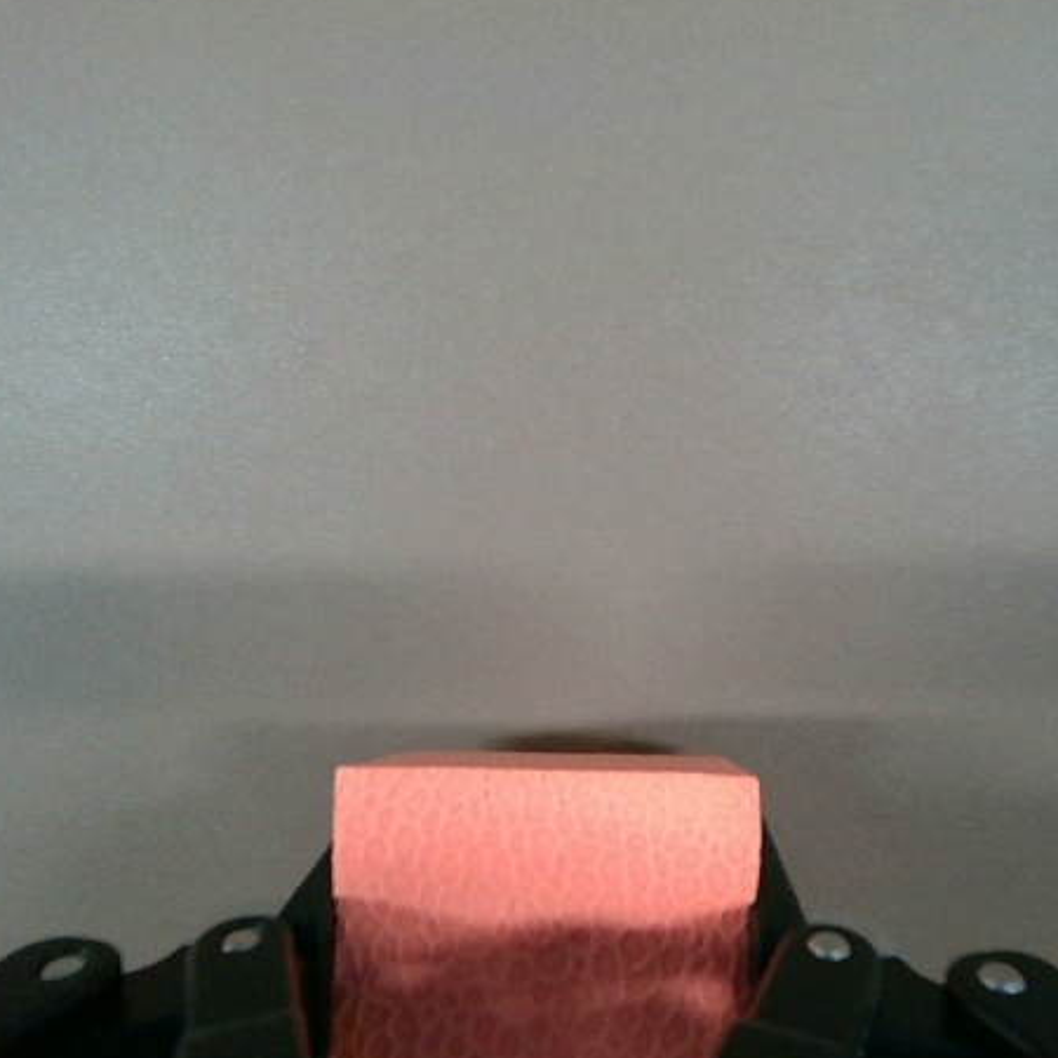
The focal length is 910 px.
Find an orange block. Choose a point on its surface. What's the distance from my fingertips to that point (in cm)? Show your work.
Where the fingertips would meet: pixel (559, 883), depth: about 16.4 cm
Orange block: pixel (544, 911), depth: about 12.6 cm
Ahead = object depth - fingertip depth = 12.6 - 16.4 = -3.8 cm
Right of the fingertips: about 0.0 cm
Down from the fingertips: about -1.1 cm
Total distance = sqrt(ahead^2 + right^2 + down^2) = sqrt((-3.8)^2 + 0.0^2 + (-1.1)^2) = 4.0 cm
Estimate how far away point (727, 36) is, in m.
0.191
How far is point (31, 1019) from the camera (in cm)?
9.6
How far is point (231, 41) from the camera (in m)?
0.193
